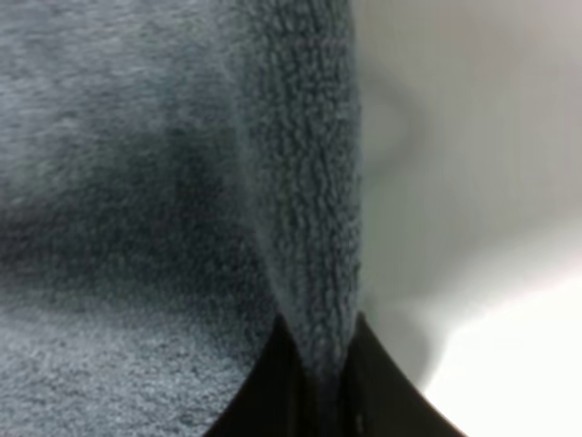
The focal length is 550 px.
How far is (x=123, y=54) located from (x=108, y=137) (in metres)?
0.02

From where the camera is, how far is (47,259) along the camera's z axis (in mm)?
130

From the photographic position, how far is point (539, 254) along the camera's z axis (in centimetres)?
13.2

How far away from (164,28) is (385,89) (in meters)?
0.05

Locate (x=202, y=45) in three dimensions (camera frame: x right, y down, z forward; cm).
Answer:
(-1.9, -3.6, 11.8)

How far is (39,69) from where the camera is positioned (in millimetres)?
122

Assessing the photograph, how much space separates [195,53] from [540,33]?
0.07 metres

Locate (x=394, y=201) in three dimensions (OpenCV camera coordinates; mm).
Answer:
(24, -3, 129)

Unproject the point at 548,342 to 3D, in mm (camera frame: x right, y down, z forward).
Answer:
(63, 31, 137)

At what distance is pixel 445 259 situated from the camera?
13.2 centimetres

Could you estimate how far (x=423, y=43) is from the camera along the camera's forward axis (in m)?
0.12

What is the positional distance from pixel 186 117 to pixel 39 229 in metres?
0.04

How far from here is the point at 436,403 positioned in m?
0.14

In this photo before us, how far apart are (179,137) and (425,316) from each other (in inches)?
2.84

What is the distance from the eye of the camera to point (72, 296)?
0.13 meters

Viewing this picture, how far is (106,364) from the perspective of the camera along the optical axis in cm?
13.3

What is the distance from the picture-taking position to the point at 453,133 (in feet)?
0.41
